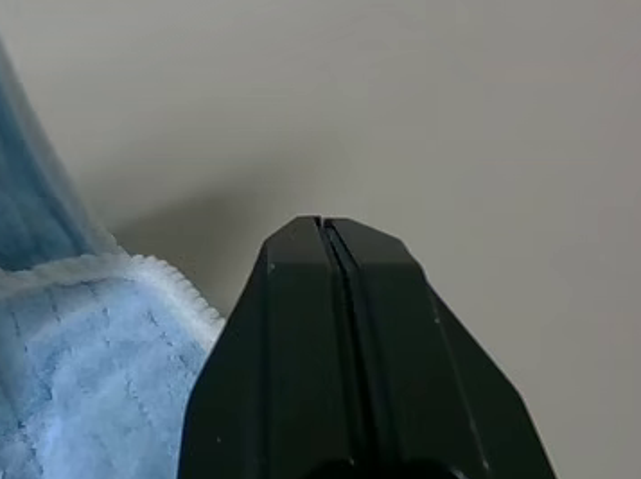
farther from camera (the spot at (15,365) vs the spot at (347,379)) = spot at (15,365)
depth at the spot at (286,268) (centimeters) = 7.5
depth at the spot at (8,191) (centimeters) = 20.9
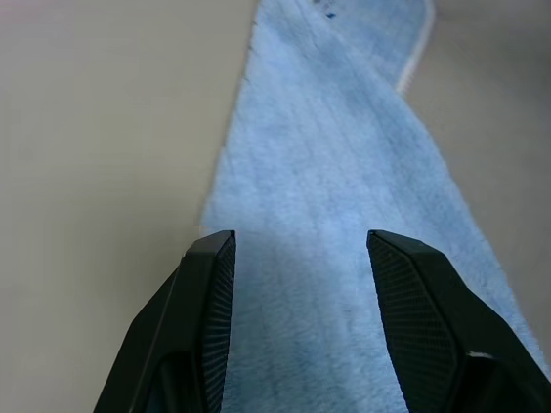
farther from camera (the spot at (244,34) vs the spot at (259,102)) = spot at (244,34)
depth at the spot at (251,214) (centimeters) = 15.6
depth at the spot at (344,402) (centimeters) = 11.1
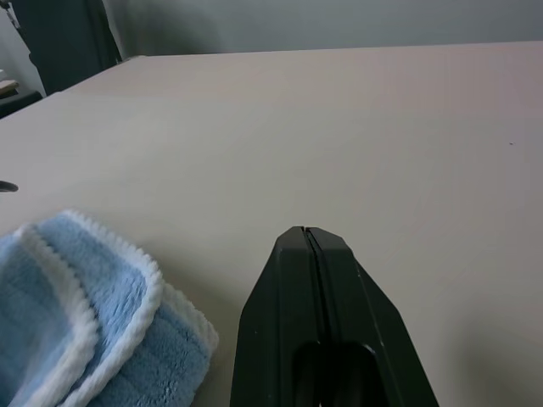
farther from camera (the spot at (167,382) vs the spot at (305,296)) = spot at (167,382)
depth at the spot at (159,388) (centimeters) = 11.5
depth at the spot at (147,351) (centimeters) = 11.9
